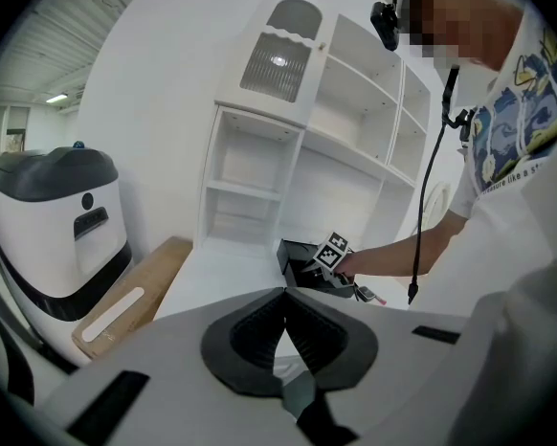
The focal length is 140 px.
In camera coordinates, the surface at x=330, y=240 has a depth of 36.0 centimeters.
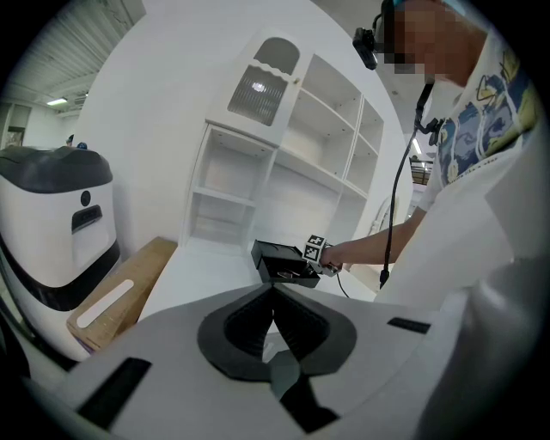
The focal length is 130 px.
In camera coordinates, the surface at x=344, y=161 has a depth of 61.8 centimeters.
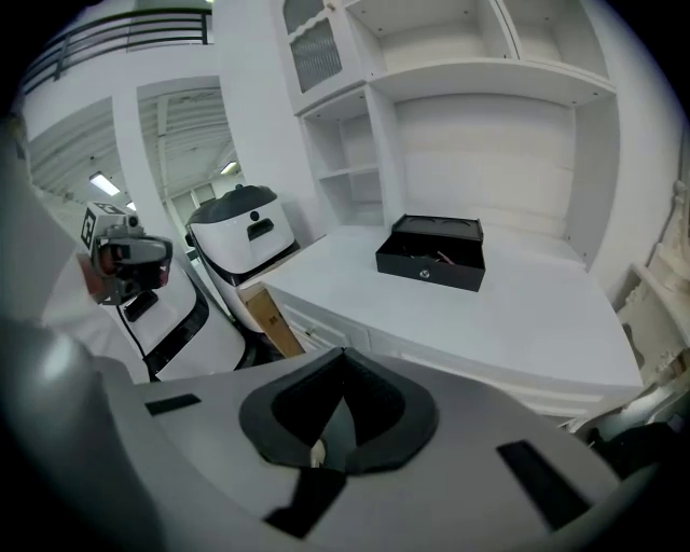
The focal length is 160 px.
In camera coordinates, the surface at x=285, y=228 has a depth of 95.0 centimeters.
